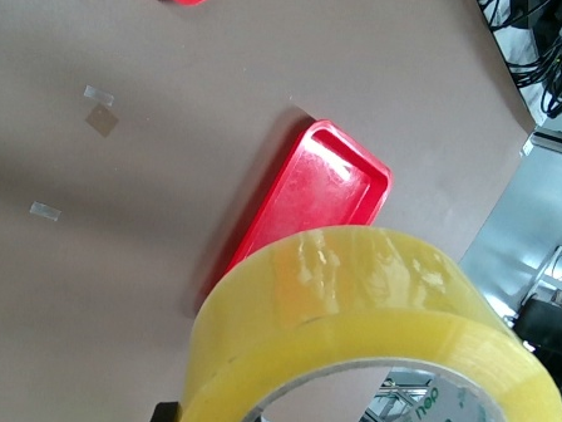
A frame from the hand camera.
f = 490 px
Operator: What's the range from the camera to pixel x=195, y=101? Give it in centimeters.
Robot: 57.1 cm
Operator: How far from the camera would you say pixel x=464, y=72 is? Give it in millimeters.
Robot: 947 mm
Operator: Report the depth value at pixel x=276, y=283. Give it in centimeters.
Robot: 12.9 cm
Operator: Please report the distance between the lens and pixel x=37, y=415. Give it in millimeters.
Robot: 591 mm
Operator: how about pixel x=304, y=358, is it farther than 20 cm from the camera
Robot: no
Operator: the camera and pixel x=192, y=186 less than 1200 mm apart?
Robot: yes
